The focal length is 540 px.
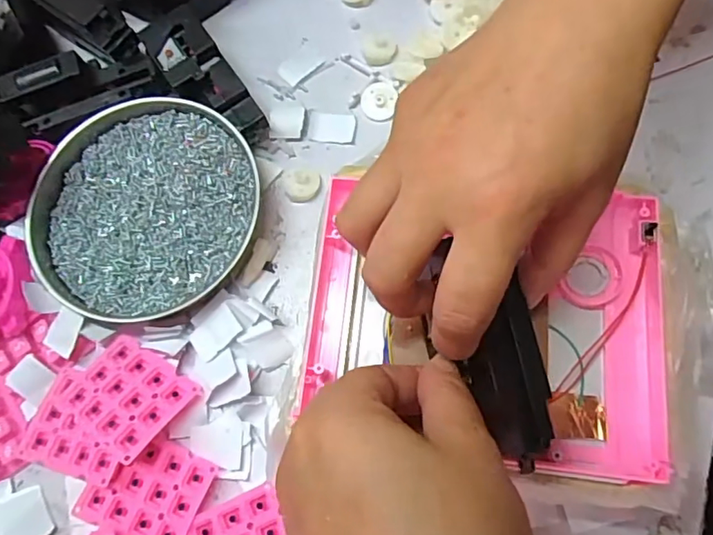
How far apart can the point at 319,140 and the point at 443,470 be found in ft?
0.780

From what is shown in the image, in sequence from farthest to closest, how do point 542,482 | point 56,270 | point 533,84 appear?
1. point 56,270
2. point 542,482
3. point 533,84

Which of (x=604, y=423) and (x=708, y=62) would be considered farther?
(x=708, y=62)

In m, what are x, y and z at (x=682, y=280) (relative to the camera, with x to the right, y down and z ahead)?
(0.153, 0.006, 0.254)

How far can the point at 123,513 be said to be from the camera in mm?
273

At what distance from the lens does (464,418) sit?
0.585 feet

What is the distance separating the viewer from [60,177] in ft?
1.093

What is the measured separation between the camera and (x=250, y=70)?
1.176 ft

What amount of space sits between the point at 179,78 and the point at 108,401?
189 mm

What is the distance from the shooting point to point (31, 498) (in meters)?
0.285

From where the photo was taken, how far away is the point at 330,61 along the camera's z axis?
355mm

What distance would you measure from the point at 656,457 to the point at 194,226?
26.5cm

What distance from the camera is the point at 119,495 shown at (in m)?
0.276

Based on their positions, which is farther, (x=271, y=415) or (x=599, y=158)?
(x=271, y=415)

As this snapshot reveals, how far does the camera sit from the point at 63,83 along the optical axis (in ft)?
1.103

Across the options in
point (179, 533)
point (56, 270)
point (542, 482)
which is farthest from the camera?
point (56, 270)

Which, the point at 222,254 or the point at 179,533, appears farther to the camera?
the point at 222,254

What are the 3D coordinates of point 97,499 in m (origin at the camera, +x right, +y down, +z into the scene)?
(-0.132, 0.119, 0.276)

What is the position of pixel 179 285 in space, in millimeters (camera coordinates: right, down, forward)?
(-103, 10, 314)

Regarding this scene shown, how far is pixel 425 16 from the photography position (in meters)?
0.353

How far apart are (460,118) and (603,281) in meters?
0.135

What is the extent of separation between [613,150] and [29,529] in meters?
0.324

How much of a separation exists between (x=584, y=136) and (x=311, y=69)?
0.742 feet
